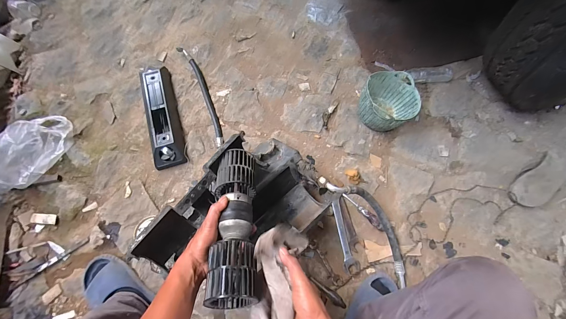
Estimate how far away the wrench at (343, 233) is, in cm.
81.5
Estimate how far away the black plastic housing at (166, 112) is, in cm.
89.4
